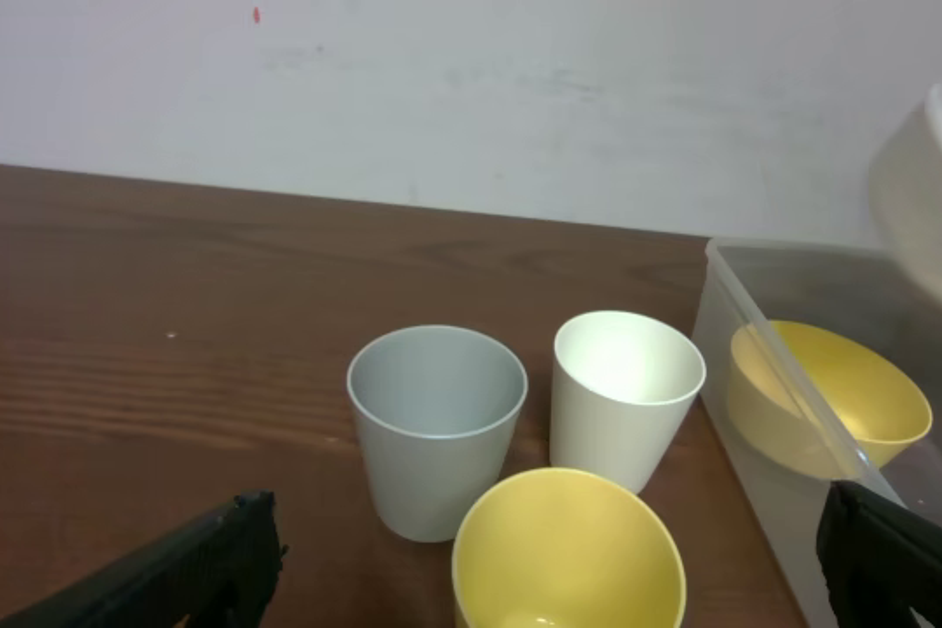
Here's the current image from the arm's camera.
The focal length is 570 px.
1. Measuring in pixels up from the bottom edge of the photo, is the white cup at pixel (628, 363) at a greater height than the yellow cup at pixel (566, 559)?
Yes
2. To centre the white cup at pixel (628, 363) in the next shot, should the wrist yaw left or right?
Right
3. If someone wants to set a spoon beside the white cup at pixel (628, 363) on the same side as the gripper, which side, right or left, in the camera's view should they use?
Left
